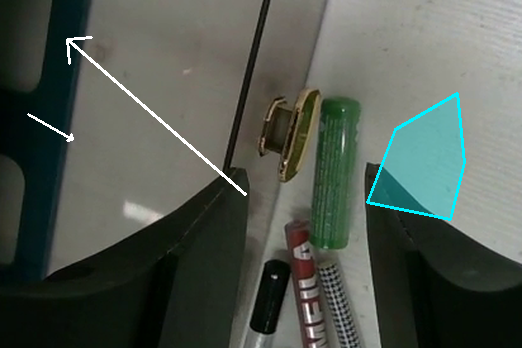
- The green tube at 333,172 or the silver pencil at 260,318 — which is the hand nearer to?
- the green tube
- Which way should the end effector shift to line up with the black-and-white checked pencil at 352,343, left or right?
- right
